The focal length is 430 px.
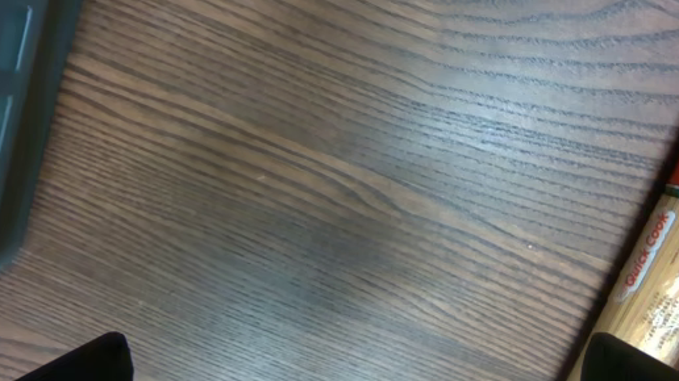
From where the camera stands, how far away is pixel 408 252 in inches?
8.90

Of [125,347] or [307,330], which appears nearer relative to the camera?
[125,347]

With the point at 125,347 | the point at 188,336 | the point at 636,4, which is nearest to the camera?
the point at 125,347

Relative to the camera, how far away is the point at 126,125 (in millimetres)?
225

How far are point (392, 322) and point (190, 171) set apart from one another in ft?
0.45

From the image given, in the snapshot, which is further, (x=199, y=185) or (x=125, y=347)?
(x=199, y=185)

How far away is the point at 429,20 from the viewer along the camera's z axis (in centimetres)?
20.7

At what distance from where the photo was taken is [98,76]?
222 mm

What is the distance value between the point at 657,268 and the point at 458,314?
9.9 centimetres

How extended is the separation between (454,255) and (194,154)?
0.482 ft

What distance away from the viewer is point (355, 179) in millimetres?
222

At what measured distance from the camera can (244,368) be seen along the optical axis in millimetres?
244

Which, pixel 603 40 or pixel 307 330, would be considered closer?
pixel 603 40

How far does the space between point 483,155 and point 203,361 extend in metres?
0.19

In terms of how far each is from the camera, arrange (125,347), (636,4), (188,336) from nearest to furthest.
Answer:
1. (125,347)
2. (636,4)
3. (188,336)

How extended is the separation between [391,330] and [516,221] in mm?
90

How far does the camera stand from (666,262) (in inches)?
7.81

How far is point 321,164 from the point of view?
0.727 feet

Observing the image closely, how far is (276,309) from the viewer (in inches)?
9.31

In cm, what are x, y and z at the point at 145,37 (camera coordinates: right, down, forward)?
(-9.7, -7.6, 21.7)

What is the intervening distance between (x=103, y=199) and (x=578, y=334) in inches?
10.60

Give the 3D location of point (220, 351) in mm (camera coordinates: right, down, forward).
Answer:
(-68, 93, 243)

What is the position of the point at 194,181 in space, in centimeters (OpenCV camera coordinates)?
(-7.6, -0.4, 22.8)
